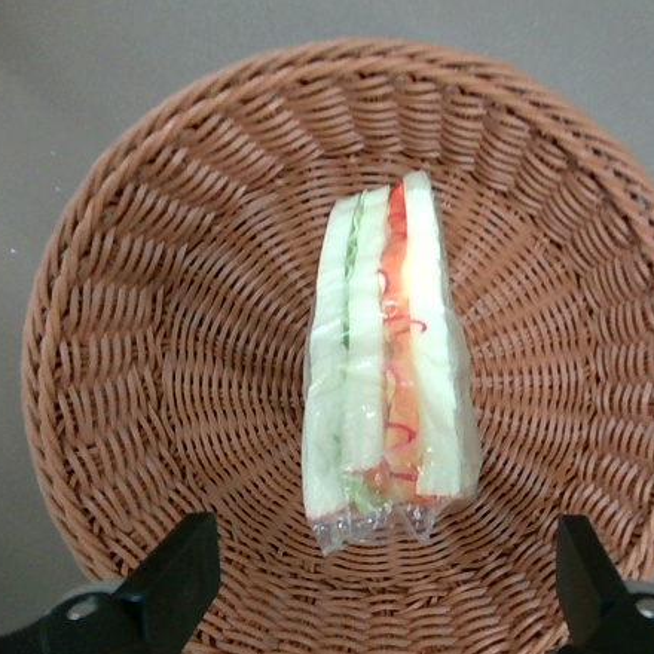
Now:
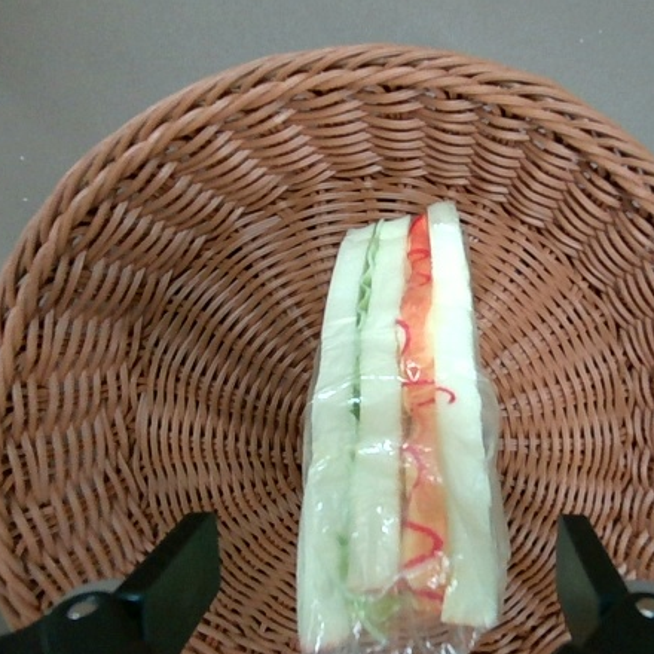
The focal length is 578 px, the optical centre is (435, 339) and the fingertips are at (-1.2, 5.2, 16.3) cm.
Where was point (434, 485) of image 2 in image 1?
[409, 391]
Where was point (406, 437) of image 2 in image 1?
[386, 357]
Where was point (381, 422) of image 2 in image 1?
[366, 347]
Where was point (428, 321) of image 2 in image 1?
[404, 268]
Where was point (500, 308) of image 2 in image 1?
[472, 263]
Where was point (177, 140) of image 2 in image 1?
[187, 128]
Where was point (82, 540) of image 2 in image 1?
[123, 477]
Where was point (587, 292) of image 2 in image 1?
[549, 246]
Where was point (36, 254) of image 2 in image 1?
[74, 231]
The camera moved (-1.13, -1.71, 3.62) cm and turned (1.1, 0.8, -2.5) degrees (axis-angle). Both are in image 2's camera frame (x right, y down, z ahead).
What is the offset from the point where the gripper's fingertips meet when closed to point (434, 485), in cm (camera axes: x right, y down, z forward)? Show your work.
Match in image 1: (409, 391)
Lens distortion: small
Without the rotation = (409, 391) rotated by (-1.1, -0.8, 2.5) degrees = (398, 401)
Disparity in y = 401 - 485 = -84 px
Pixels from centre = 401 - 339 = 62 px
Depth = (focal length * move down - pixels from centre * move ahead) / disparity = (578 * (-1.71) - 62 * 3.62) / (-84) = (-988.38 - 224.44) / (-84) = -1212.82 / (-84) = 14.4 cm
Right of the camera = (x - centre x) * depth / focal length = (434 - 435) * 14.4 / 578 = 0.0 cm
Down from the camera = (y - centre y) * depth / focal length = (485 - 339) * 14.4 / 578 = 3.6 cm
From the fingertips = (right, down, depth) - fingertips = (0.0, 3.6, 14.4) - (-1.2, 5.2, 16.3) = (1.2, -1.6, -1.9) cm
Is that point where the fingertips would close? no
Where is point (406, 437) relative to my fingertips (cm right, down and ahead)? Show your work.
Match in image 1: (386, 357)
Lens distortion: small
Without the rotation = (386, 357) rotated by (-1.1, -0.8, 2.5) degrees = (377, 366)
Disparity in y = 366 - 437 = -71 px
Pixels from centre = 366 - 339 = 27 px
Depth = (focal length * move down - pixels from centre * move ahead) / disparity = (578 * (-1.71) - 27 * 3.62) / (-71) = (-988.38 - 97.74) / (-71) = -1086.12 / (-71) = 15.3 cm
Right of the camera = (x - centre x) * depth / focal length = (406 - 435) * 15.3 / 578 = -0.8 cm
Down from the camera = (y - centre y) * depth / focal length = (437 - 339) * 15.3 / 578 = 2.6 cm
From the fingertips = (right, down, depth) - fingertips = (-0.8, 2.6, 15.3) - (-1.2, 5.2, 16.3) = (0.4, -2.6, -1.0) cm
Is that point where the fingertips would close? no
